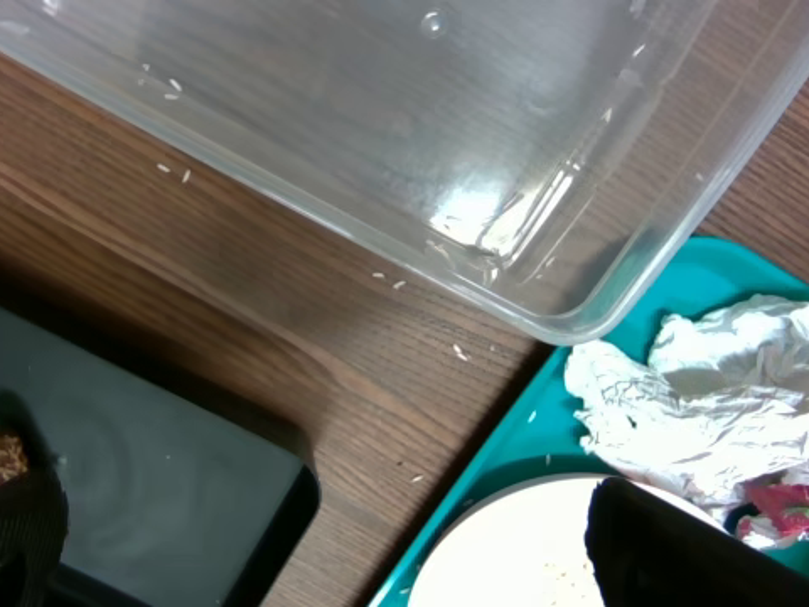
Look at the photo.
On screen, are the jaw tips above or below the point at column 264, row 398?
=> Below
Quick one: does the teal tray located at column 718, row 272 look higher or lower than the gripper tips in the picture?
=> Higher
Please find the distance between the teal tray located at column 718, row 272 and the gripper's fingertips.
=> Roughly 26.1 cm
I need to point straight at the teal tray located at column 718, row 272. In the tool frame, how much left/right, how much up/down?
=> 19.1 cm right and 3.0 cm down
